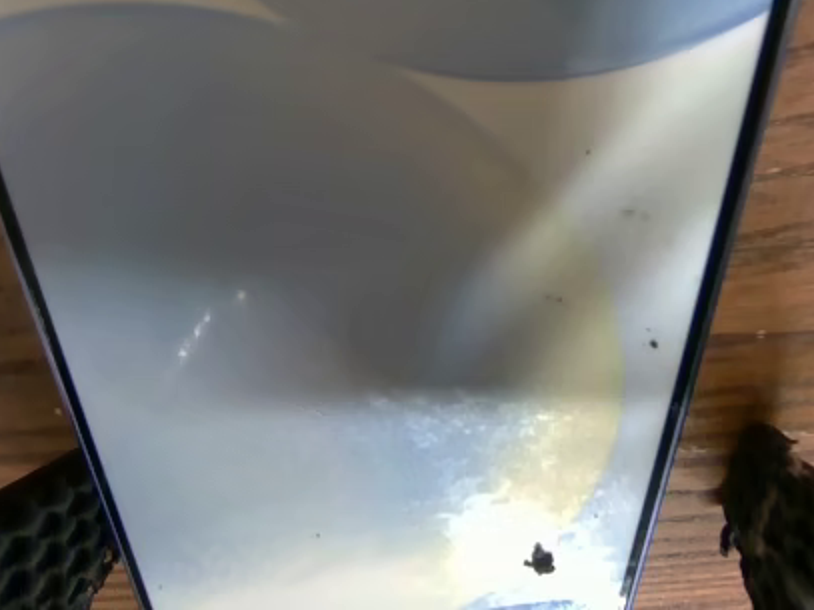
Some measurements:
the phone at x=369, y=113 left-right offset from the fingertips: Left: 0.2 cm
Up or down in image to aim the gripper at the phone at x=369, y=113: Up
